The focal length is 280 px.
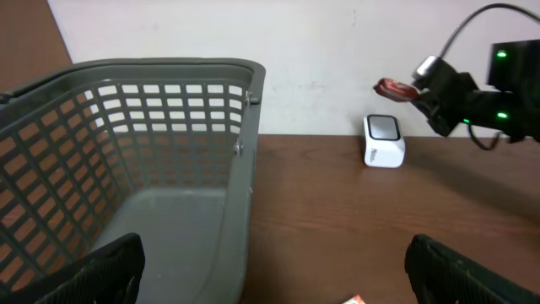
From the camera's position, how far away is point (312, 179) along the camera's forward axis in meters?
0.614

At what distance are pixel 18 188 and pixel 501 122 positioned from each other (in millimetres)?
621

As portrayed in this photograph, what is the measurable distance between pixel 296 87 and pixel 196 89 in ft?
1.109

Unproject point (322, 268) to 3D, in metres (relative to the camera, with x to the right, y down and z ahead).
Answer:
(0.080, 0.184, 0.432)

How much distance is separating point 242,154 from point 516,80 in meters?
0.393

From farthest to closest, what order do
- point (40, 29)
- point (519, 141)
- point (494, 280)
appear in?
point (40, 29) > point (519, 141) > point (494, 280)

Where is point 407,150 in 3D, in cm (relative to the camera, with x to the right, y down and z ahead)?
(35.0, -0.4, 70.2)

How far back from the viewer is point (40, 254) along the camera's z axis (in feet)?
1.120

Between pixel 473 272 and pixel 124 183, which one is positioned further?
pixel 124 183

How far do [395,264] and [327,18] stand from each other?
0.516m

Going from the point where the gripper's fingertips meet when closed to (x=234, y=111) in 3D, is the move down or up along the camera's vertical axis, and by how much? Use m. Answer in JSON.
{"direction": "up", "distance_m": 0.098}

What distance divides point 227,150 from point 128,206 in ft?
0.715

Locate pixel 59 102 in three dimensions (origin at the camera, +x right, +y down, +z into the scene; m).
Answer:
(-0.275, -0.064, 0.351)

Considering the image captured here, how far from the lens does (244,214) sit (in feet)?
0.541

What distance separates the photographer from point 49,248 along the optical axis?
35.5 centimetres

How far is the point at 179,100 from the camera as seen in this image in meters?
0.445

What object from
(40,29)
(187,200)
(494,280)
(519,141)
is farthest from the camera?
(40,29)

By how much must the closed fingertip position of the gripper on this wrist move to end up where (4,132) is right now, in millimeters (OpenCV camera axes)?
(-274, -54, 184)

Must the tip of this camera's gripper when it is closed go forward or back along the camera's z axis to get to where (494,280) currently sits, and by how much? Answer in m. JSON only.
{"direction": "back", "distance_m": 0.032}

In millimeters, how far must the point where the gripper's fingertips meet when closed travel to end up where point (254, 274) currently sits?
366

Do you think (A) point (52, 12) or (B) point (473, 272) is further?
(A) point (52, 12)

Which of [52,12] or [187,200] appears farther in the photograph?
[52,12]

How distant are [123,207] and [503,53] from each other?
65.0 centimetres

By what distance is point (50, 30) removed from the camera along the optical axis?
619 mm

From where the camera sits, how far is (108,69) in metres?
0.388

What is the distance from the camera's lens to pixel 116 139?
1.505 ft

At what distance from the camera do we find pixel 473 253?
0.449 meters
